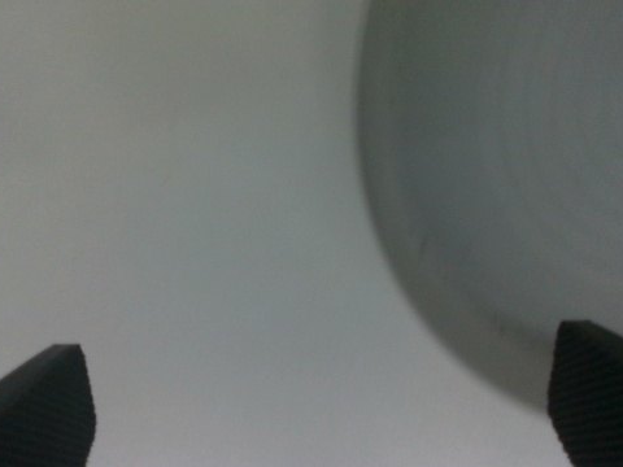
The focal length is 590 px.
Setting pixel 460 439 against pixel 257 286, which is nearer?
pixel 257 286

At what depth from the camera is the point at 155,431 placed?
0.178m

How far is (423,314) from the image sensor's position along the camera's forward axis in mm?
174

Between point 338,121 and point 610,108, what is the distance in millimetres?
73

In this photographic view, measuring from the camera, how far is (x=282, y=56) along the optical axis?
15.3 centimetres

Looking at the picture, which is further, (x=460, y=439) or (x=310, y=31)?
(x=460, y=439)

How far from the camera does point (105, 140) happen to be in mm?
156

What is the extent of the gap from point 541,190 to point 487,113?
28 millimetres

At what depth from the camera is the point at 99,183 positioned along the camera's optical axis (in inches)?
6.23

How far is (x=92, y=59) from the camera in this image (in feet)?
0.494

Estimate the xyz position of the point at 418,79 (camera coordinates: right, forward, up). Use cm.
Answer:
(2.8, 15.4, 4.0)

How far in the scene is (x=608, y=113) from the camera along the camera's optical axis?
6.34 inches

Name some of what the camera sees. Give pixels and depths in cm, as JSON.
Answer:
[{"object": "grey bowl", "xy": [553, 195], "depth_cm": 16.6}]

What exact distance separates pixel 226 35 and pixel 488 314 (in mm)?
107

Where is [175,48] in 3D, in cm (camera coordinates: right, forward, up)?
(-3.5, 15.1, 4.8)

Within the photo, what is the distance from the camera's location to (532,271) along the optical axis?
0.562ft

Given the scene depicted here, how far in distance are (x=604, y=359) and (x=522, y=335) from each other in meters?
0.078
